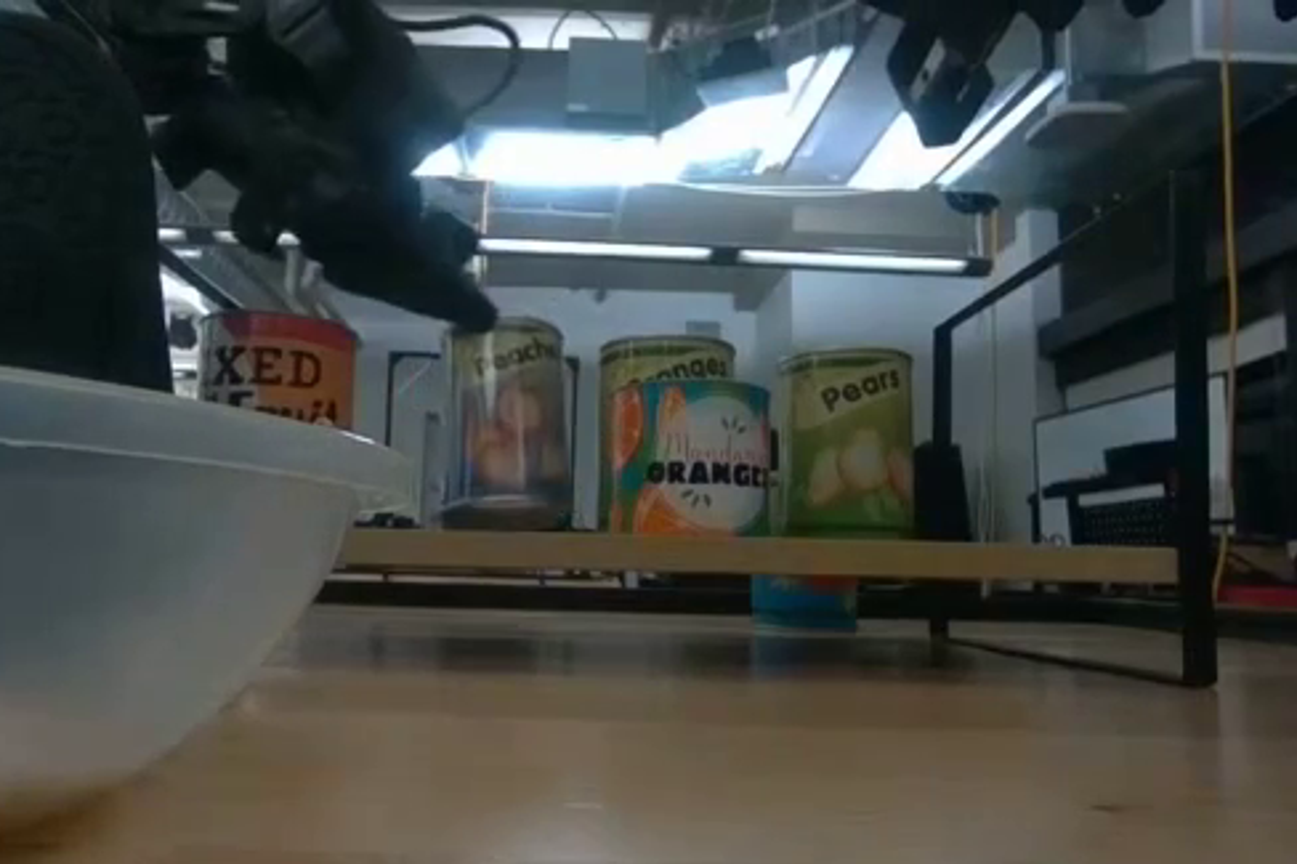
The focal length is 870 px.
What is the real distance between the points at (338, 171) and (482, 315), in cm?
10.4
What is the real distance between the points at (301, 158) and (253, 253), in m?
0.047
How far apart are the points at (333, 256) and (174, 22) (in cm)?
13.9
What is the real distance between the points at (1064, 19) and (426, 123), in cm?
28.9
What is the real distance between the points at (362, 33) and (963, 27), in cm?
31.5
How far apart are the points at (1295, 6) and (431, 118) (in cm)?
37.8
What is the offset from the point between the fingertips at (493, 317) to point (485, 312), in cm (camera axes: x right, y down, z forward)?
-0.4, -0.2, -0.4
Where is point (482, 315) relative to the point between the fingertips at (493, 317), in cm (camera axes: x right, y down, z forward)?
-0.5, -0.1, -0.4
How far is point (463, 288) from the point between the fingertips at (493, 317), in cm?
2.1
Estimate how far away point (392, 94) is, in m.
0.430
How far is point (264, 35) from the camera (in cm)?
47.4
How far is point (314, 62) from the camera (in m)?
0.476
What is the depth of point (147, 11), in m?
0.439
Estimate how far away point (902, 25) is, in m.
0.399
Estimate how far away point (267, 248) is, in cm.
39.2
